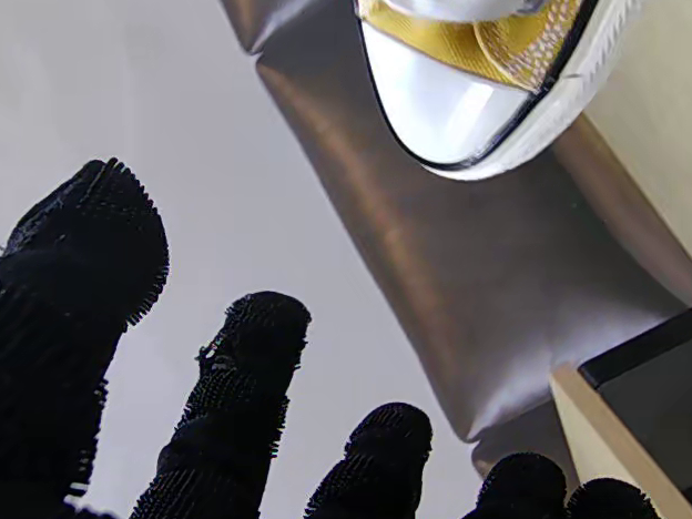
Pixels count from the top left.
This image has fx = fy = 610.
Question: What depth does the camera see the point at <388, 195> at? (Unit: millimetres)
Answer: 551 mm.

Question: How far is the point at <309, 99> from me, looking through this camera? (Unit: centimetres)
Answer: 58.1 cm.

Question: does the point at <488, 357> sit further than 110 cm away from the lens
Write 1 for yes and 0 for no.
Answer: 0

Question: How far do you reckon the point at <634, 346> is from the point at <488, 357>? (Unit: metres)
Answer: 0.175 m.

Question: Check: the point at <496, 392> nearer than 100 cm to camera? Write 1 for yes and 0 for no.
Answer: 1

